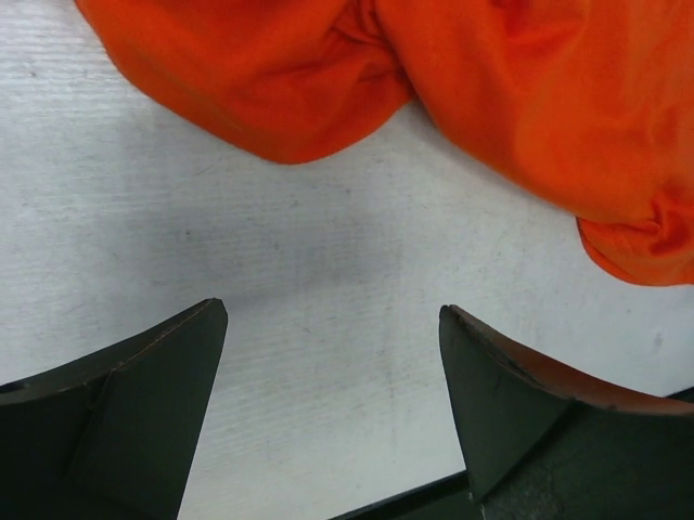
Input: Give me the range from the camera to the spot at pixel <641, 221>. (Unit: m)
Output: 0.241 meters
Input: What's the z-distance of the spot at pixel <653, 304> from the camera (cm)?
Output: 30.6 centimeters
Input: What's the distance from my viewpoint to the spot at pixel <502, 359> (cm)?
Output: 9.3 centimeters
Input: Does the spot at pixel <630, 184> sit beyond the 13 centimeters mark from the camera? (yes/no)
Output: yes
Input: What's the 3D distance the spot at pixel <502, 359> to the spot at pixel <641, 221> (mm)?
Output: 206 millimeters
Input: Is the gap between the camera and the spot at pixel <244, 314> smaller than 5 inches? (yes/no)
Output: no
